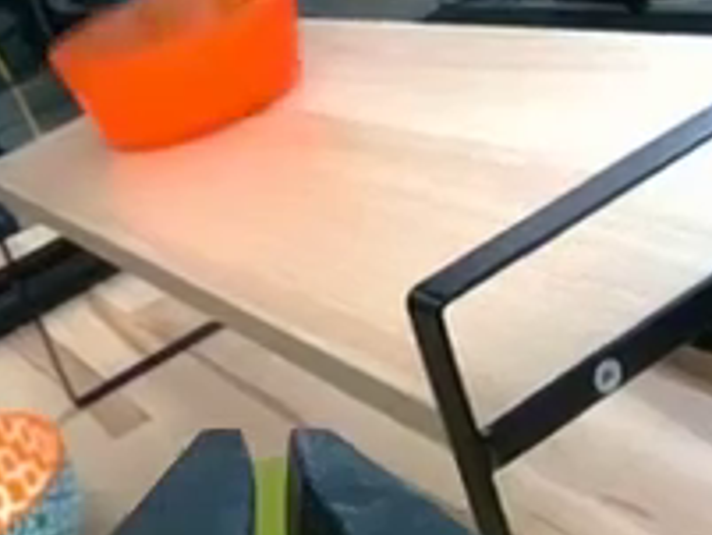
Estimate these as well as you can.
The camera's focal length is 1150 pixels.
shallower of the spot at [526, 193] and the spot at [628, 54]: the spot at [526, 193]
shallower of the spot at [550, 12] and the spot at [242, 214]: the spot at [242, 214]
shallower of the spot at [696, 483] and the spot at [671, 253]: the spot at [671, 253]
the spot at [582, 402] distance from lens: 26.5 cm
